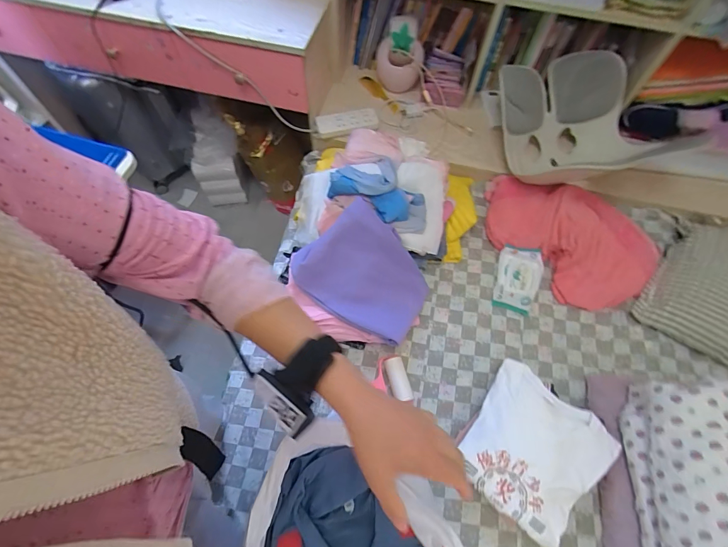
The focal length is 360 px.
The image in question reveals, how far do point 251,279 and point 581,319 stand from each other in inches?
35.55

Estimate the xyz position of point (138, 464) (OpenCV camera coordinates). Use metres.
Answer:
(-0.147, 0.125, 0.232)

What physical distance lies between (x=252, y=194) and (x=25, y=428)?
1.466 metres

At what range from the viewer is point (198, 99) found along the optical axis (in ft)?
4.313

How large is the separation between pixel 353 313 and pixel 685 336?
0.812 metres

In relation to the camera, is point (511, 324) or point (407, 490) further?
point (511, 324)

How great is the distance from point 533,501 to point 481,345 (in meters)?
0.336

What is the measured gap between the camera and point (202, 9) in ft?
3.096

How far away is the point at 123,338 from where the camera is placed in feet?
0.842

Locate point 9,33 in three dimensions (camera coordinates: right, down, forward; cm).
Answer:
(-102.1, -68.9, 102.2)

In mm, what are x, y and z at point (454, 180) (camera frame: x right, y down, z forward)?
(262, -269, 1029)

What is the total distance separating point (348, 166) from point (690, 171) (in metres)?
0.989

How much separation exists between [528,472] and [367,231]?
0.593m

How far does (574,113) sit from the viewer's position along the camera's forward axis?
1.045 metres

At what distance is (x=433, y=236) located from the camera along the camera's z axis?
88.8 cm

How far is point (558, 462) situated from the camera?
0.690 m

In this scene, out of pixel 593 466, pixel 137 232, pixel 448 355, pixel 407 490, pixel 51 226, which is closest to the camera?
pixel 51 226

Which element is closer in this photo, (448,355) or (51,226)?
(51,226)

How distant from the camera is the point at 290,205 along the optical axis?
1563 mm

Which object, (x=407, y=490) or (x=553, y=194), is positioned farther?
(x=553, y=194)

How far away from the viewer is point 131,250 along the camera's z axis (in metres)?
0.278

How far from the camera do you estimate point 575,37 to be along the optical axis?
3.299 ft

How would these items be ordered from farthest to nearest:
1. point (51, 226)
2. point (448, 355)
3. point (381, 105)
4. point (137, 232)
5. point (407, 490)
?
point (381, 105)
point (448, 355)
point (407, 490)
point (137, 232)
point (51, 226)
